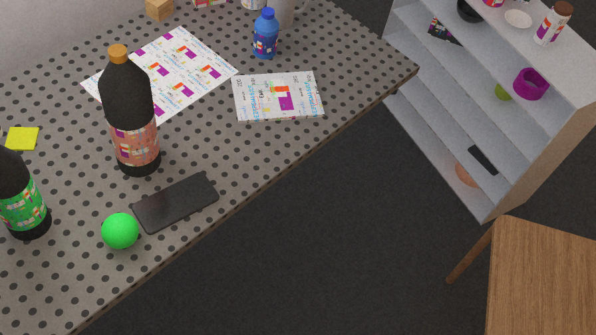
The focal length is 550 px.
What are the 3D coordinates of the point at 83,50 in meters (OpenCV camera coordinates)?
(-0.506, -0.275, 1.296)

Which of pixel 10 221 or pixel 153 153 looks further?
pixel 153 153

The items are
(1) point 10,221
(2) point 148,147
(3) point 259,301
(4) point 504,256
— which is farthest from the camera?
(3) point 259,301

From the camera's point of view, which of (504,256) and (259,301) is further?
(259,301)

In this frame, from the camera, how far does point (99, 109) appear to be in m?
1.21

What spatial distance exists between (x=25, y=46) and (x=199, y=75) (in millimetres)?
594

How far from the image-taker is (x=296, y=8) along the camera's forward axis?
4.828 feet

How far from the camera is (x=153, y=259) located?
1.03 m

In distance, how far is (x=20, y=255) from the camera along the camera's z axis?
3.281 feet

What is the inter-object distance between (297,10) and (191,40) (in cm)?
28.7

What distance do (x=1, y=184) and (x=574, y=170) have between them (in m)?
2.26

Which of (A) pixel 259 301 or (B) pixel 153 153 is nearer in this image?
(B) pixel 153 153

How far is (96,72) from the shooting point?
1265 millimetres

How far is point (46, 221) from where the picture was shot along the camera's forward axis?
1.01m

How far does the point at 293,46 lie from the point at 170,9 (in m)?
0.32

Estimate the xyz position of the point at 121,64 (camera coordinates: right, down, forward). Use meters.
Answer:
(-0.288, -0.169, 0.897)

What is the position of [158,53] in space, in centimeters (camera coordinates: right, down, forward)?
(-33.4, -27.4, 132.0)

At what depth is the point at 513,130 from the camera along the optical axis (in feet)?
6.22

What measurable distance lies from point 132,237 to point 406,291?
1.24 m

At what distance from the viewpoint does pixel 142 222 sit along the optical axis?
3.469 ft

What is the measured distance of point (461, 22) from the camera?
6.456ft

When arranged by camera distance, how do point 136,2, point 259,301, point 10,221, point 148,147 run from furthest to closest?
point 259,301 > point 136,2 > point 148,147 > point 10,221

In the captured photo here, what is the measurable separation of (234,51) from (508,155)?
116.4 cm
